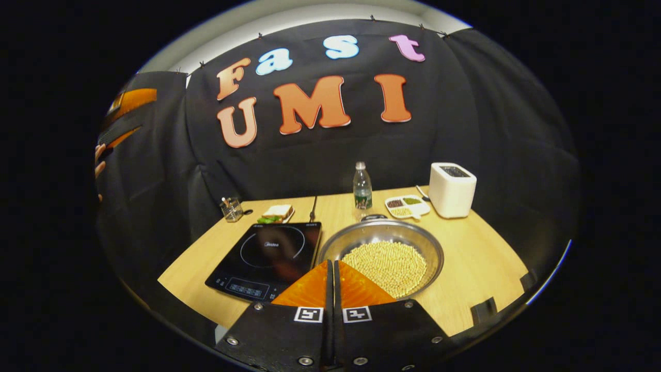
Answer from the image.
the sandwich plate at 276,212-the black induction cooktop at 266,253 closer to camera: the black induction cooktop
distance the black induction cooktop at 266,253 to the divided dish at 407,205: 50 centimeters
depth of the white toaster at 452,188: 40 centimeters
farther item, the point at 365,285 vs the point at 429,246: the point at 429,246
